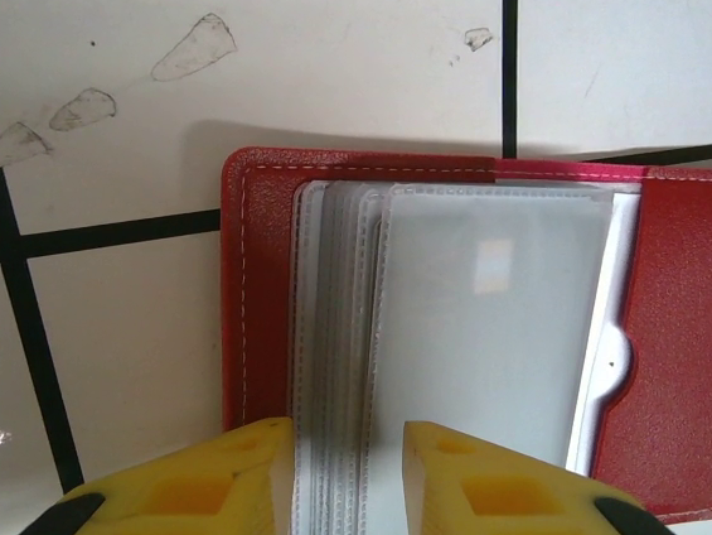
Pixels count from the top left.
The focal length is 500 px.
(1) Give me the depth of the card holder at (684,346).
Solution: It's 5.4 inches away.
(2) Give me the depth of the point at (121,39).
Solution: It's 3.1 inches away.
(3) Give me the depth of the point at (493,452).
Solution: It's 3.0 inches away.
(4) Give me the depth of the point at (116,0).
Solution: It's 3.1 inches away.
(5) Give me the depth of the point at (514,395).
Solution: It's 4.0 inches away.
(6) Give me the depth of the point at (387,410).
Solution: It's 3.6 inches away.
